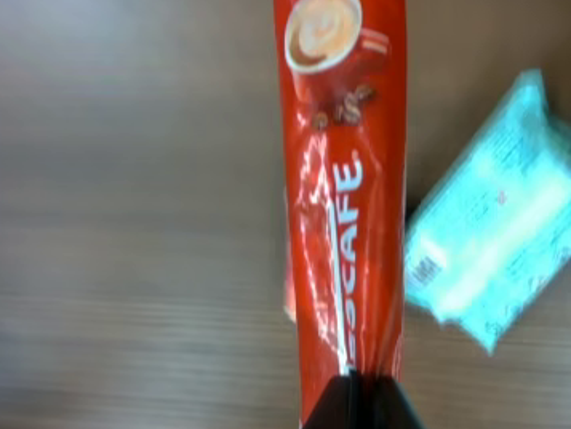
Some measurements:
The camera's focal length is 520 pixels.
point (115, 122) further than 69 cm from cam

Nope.

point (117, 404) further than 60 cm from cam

Nope.

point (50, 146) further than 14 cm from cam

Yep.

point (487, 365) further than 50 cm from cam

Nope.

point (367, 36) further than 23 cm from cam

Nope.

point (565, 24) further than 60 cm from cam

Nope.

